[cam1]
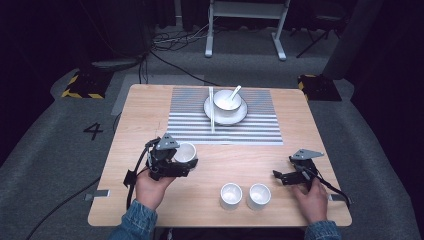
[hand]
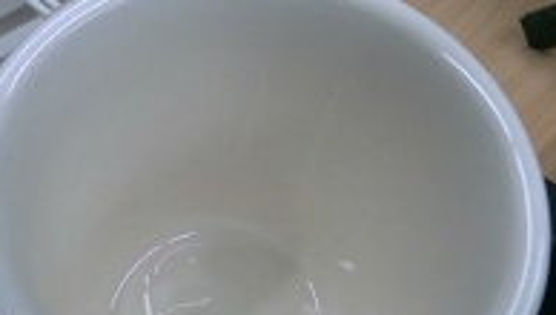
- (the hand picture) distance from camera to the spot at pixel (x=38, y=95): 8.6 centimeters
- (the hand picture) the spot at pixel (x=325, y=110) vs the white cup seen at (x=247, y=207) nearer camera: the spot at pixel (x=325, y=110)
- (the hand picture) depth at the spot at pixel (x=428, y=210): 10.1 centimeters
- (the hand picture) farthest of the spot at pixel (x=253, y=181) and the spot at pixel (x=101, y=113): the spot at pixel (x=253, y=181)
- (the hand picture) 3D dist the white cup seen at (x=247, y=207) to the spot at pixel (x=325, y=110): 3.1 centimeters
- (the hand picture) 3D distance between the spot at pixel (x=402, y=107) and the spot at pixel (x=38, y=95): 5.6 centimeters
